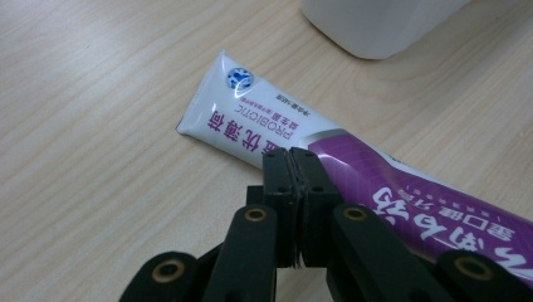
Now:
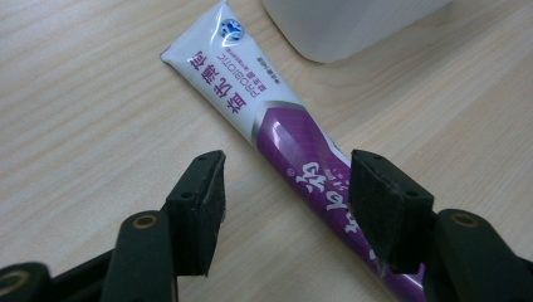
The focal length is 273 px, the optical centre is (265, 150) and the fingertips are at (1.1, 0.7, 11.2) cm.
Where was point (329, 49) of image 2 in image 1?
[385, 45]
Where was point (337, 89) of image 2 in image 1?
[402, 83]
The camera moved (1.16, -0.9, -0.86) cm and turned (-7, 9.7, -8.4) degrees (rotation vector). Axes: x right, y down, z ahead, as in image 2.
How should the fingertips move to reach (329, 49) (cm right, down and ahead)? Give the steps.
In image 1: (385, 45)
Lens distortion: small
Corrected for the turn = (385, 45) rotated by (7, -9.7, 8.4) degrees = (354, 28)
Shift in x = 354 - 329 = 25 px
Pixels from centre = 354 - 265 = 89 px
Depth = (focal length * move right - pixels from centre * move ahead) / shift = (273 * 1.16 - 89 * (-0.86)) / 25 = (316.68 - (-76.54)) / 25 = 393.22 / 25 = 15.7 cm
Right of the camera = (x - centre x) * depth / focal length = (329 - 265) * 15.7 / 273 = 3.7 cm
Down from the camera = (y - centre y) * depth / focal length = (49 - 150) * 15.7 / 273 = -5.8 cm
From the fingertips = (right, down, depth) - fingertips = (3.7, -5.8, 15.7) - (1.1, 0.7, 11.2) = (2.6, -6.5, 4.5) cm
Is that point where the fingertips would close? no
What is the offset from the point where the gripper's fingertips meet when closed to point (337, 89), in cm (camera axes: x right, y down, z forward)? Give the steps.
In image 1: (402, 83)
Lens distortion: small
Corrected for the turn = (402, 83) rotated by (7, -9.7, 8.4) degrees = (362, 70)
Shift in x = 362 - 337 = 25 px
Pixels from centre = 362 - 265 = 97 px
Depth = (focal length * move right - pixels from centre * move ahead) / shift = (273 * 1.16 - 97 * (-0.86)) / 25 = (316.68 - (-83.42)) / 25 = 400.1 / 25 = 16.0 cm
Right of the camera = (x - centre x) * depth / focal length = (337 - 265) * 16.0 / 273 = 4.2 cm
Down from the camera = (y - centre y) * depth / focal length = (89 - 150) * 16.0 / 273 = -3.6 cm
From the fingertips = (right, down, depth) - fingertips = (4.2, -3.6, 16.0) - (1.1, 0.7, 11.2) = (3.1, -4.3, 4.8) cm
Is that point where the fingertips would close? no
